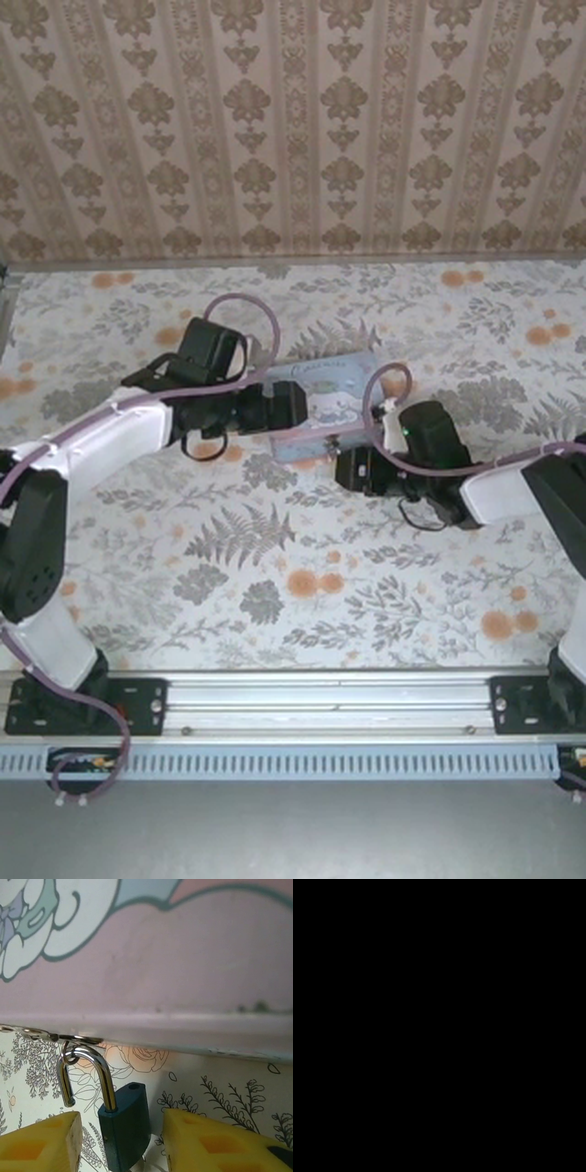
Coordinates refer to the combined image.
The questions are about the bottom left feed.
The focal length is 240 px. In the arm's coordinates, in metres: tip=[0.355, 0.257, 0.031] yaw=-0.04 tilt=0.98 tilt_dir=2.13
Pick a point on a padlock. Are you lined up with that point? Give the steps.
Padlock: pixel (128, 1142)
Where the gripper would land if lowered vertically: (123, 1121)
Gap right in the picture ≈ 0.000 m
Gap up in the picture ≈ -0.007 m
Picture right, in the arm's axes = (cos(yaw), sin(yaw)) = (cos(-0.04), sin(-0.04)) = (0.999, -0.040)
Picture up, in the arm's axes = (-sin(yaw), cos(yaw)) = (0.040, 0.999)
Move = gap right × picture right + gap up × picture up = 0.000 × (0.999, -0.040) + (-0.007) × (0.040, 0.999) = (0.000, -0.007) m
Target = tip + move = (0.355, 0.257) + (0.000, -0.007) = (0.355, 0.250) m
Length of the move = √(0.000² + (-0.007)²) = 0.007 m
Lined up (within 0.02 m)? 0.007 < 0.02, so yes
